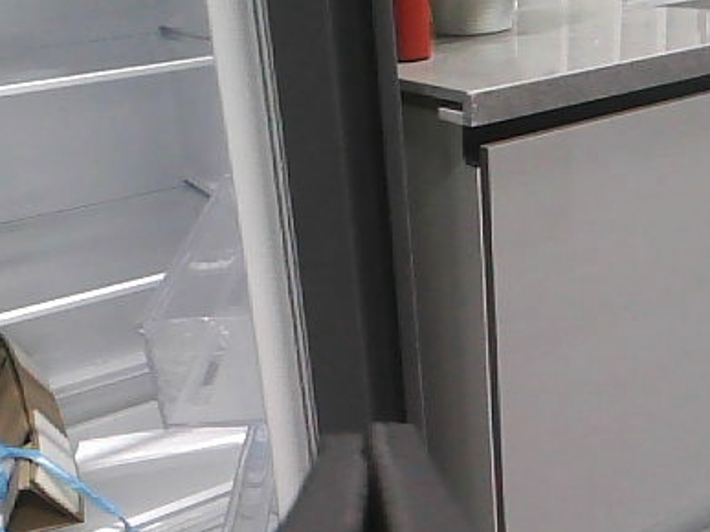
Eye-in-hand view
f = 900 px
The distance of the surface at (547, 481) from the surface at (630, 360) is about 0.22 m.
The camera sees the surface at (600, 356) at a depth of 1.33 m.
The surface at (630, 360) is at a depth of 1.36 m.
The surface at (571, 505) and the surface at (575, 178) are 0.50 m apart.
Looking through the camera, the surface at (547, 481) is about 1.34 m away.
